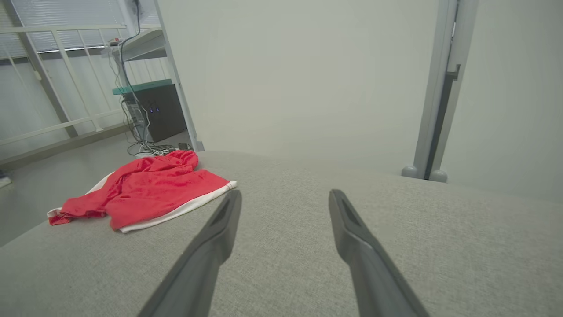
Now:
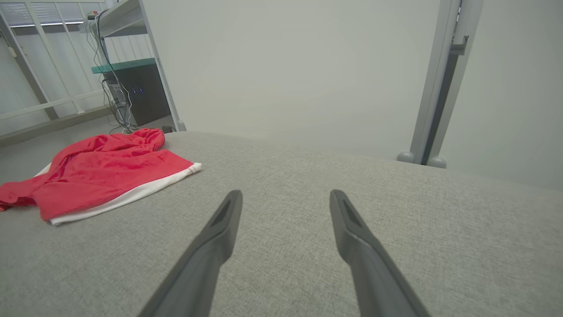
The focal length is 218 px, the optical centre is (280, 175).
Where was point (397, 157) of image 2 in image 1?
[402, 171]
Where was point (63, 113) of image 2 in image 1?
[83, 131]
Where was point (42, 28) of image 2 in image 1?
[66, 53]
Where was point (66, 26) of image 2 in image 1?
[87, 50]
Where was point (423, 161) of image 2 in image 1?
[426, 174]
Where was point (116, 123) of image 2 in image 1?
[133, 140]
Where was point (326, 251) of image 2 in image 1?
hidden
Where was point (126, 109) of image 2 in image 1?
[143, 127]
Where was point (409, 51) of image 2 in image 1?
[409, 78]
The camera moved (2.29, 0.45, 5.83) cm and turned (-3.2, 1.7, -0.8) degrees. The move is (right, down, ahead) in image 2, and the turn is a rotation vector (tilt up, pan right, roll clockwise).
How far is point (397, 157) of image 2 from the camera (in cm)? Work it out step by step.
Same point in image 1: (402, 171)
Lens distortion: small
Corrected for the turn = (402, 171) rotated by (3.2, -1.7, 0.8) degrees = (394, 161)
Shift in y = 161 − 157 = 4 px, too small to triangulate
Depth ≈ 58.1 cm
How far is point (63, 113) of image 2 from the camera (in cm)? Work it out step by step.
Same point in image 1: (83, 131)
Lens distortion: too large to triangulate
Depth ≈ 218.7 cm
